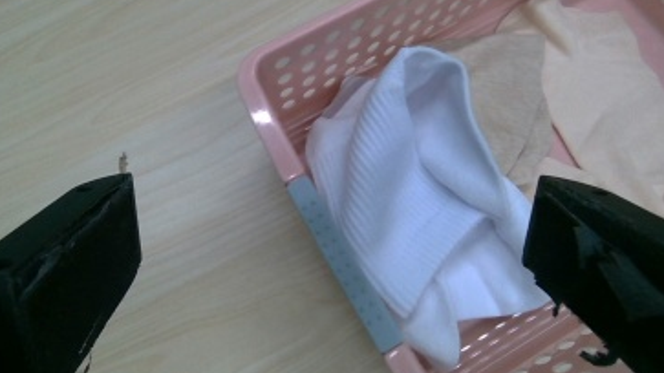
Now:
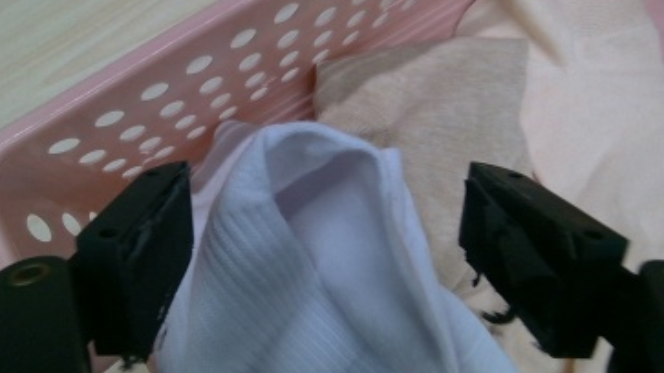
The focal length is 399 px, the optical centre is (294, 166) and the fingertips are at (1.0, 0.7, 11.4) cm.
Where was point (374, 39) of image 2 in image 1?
[442, 34]
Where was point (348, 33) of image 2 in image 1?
[428, 25]
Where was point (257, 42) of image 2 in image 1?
[385, 17]
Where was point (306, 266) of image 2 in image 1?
[412, 148]
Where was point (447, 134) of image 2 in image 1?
[493, 86]
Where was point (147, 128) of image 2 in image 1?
[314, 66]
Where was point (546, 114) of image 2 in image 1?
[559, 85]
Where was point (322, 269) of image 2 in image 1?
[422, 150]
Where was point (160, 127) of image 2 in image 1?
[320, 67]
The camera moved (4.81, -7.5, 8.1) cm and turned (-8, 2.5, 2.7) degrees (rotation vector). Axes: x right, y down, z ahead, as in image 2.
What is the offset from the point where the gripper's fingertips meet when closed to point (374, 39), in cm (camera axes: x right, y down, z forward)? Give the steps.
Same point in image 1: (442, 34)
Lens distortion: small
Without the rotation = (442, 34) rotated by (8, -2.5, -2.7) degrees = (423, -36)
Parallax in y = -36 - 39 = -75 px
Pixels from centre = -36 - 166 = -202 px
Depth = (focal length * move down - pixels from centre * move ahead) / parallax = (399 * (-7.5) - (-202) * 8.1) / (-75) = (-2992.5 - (-1636.2)) / (-75) = -1356.3 / (-75) = 18.1 cm
Right of the camera = (x - centre x) * depth / focal length = (374 - 294) * 18.1 / 399 = 3.6 cm
Down from the camera = (y - centre y) * depth / focal length = (39 - 166) * 18.1 / 399 = -5.8 cm
Offset = (right, down, depth) - fingertips = (3.6, -5.8, 18.1) - (1.0, 0.7, 11.4) = (2.6, -6.5, 6.7) cm
Between the fingers? no
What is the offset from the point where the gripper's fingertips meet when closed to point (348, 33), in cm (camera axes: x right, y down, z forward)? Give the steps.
Same point in image 1: (428, 25)
Lens distortion: small
Without the rotation = (428, 25) rotated by (8, -2.5, -2.7) degrees = (408, -45)
Parallax in y = -45 - 33 = -78 px
Pixels from centre = -45 - 166 = -211 px
Depth = (focal length * move down - pixels from centre * move ahead) / parallax = (399 * (-7.5) - (-211) * 8.1) / (-78) = (-2992.5 - (-1709.1)) / (-78) = -1283.4 / (-78) = 16.5 cm
Right of the camera = (x - centre x) * depth / focal length = (348 - 294) * 16.5 / 399 = 2.2 cm
Down from the camera = (y - centre y) * depth / focal length = (33 - 166) * 16.5 / 399 = -5.5 cm
Offset = (right, down, depth) - fingertips = (2.2, -5.5, 16.5) - (1.0, 0.7, 11.4) = (1.2, -6.2, 5.1) cm
Between the fingers? no
